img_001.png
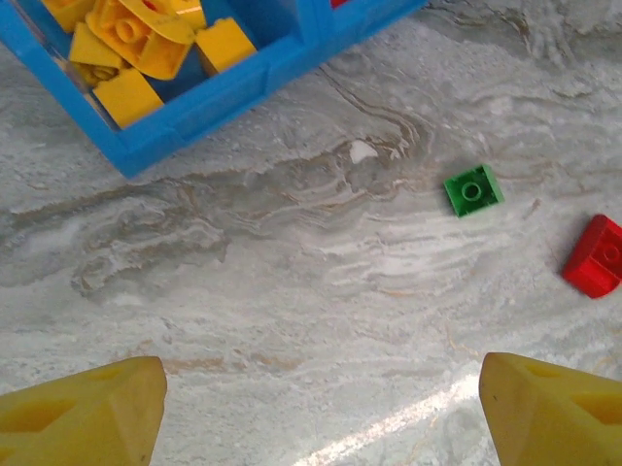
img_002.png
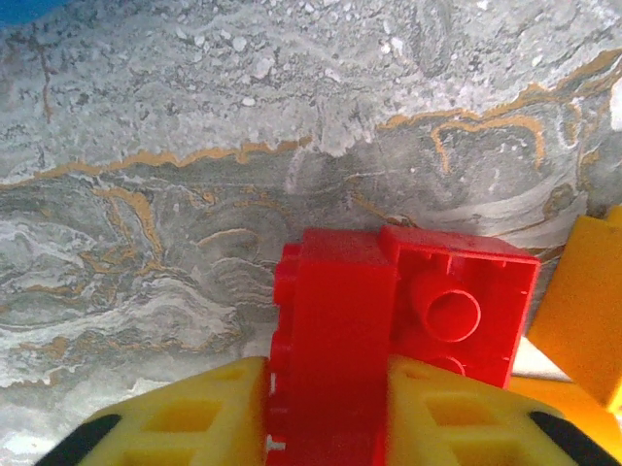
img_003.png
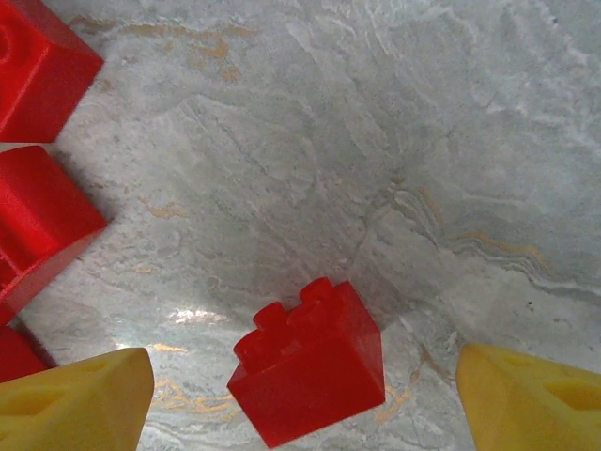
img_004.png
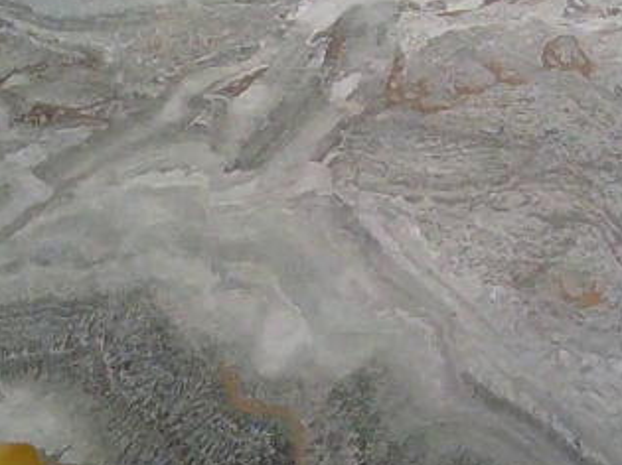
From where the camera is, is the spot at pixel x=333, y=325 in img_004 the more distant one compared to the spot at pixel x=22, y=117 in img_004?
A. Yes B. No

B

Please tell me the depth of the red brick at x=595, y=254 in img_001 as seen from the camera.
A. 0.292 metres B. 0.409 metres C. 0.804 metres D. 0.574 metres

A

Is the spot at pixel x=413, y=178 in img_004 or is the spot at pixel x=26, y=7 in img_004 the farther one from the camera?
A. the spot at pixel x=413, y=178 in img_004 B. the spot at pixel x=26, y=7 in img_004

B

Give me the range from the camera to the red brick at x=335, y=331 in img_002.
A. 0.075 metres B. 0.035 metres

A

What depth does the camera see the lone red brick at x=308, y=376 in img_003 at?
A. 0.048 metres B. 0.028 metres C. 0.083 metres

C

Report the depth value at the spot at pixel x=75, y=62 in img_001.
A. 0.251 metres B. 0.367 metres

A

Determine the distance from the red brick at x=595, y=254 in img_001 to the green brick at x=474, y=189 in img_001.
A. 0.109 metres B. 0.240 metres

A

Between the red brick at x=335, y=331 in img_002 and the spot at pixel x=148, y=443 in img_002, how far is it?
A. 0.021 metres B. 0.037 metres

B

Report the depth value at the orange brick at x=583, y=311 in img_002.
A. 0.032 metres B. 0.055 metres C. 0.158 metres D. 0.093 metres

D

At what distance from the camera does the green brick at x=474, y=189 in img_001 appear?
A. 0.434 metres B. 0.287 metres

B

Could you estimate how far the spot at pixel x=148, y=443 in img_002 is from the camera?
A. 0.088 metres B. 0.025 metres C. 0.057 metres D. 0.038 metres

C

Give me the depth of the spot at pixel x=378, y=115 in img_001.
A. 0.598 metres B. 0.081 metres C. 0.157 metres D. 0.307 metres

D

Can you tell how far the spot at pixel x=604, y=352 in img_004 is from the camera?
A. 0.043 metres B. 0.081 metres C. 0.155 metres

C

